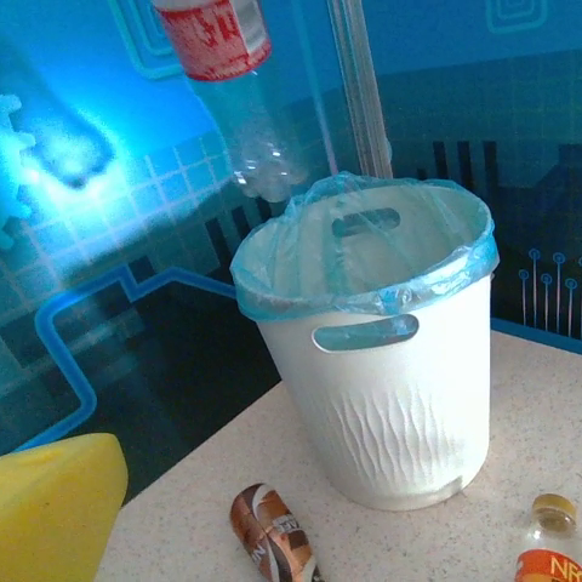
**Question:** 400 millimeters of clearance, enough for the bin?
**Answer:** Yes.

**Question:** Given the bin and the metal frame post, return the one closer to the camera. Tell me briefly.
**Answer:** The bin is closer to the camera.

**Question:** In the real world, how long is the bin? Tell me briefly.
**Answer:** It's 383 millimeters long.

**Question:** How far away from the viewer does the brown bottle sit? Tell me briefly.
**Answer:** Somewhere near 471 millimeters.

